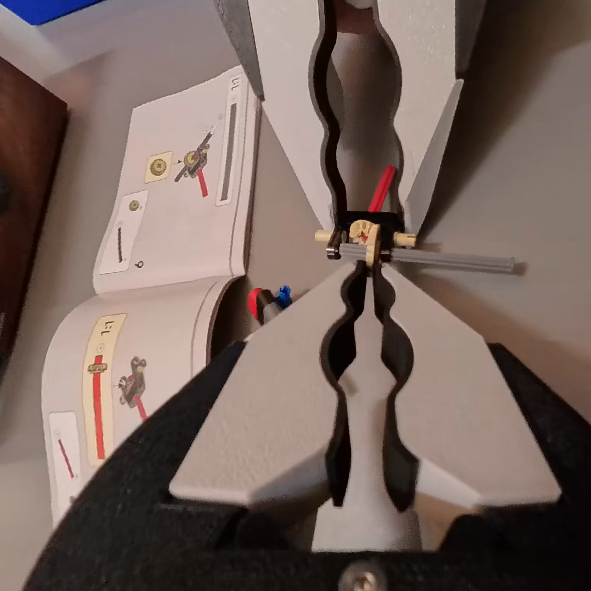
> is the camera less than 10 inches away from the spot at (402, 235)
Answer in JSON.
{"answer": true}
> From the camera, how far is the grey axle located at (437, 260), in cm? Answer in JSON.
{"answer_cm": 14.6}
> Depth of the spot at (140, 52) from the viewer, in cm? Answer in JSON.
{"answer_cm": 32.6}
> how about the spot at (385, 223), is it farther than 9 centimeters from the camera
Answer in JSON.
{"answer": true}
